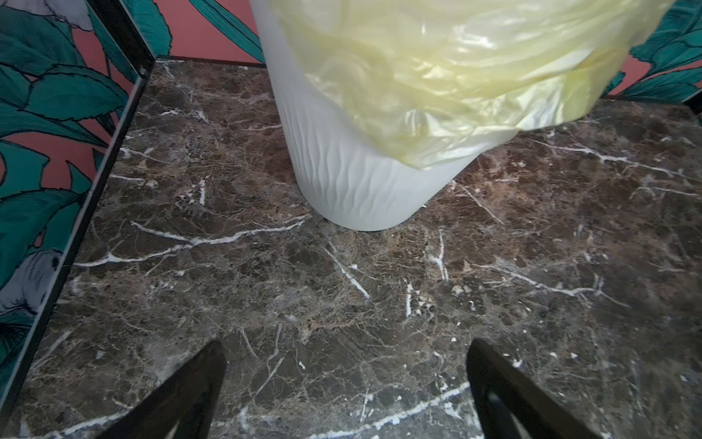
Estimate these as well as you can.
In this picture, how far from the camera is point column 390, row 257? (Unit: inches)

approximately 13.6 inches

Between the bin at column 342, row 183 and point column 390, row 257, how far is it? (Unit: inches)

approximately 6.1 inches

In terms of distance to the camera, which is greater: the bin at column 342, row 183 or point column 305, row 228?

point column 305, row 228

